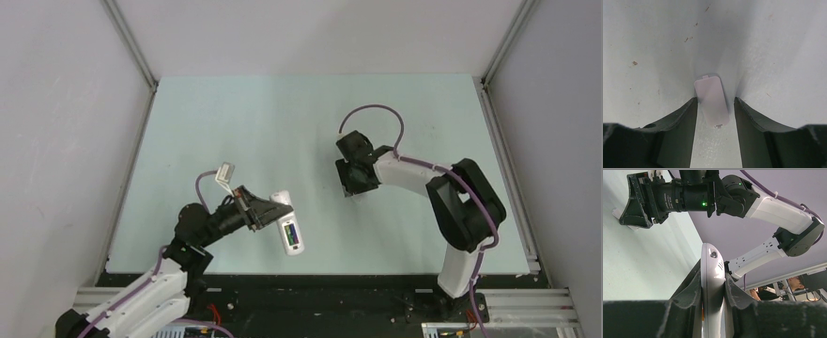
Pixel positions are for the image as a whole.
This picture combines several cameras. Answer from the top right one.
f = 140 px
(1) aim check on the small flat white plastic lid seen at (710, 93), tolerance 0.02 m
Yes or no?
Solution: Yes
(2) how much further does the gripper need to advance to be level with the small flat white plastic lid seen at (710, 93)
Solution: 0.006 m
